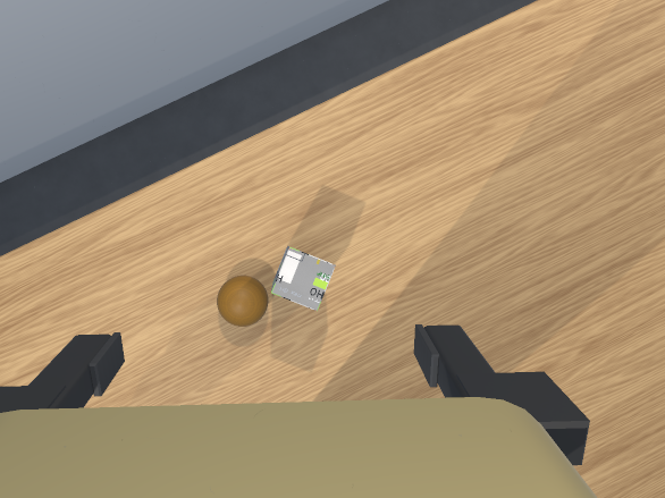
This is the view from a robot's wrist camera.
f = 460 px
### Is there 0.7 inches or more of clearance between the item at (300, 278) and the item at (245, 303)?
nope

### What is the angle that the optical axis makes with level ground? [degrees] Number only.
83

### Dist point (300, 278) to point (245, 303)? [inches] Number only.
3.1

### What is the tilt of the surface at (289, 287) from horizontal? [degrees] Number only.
0

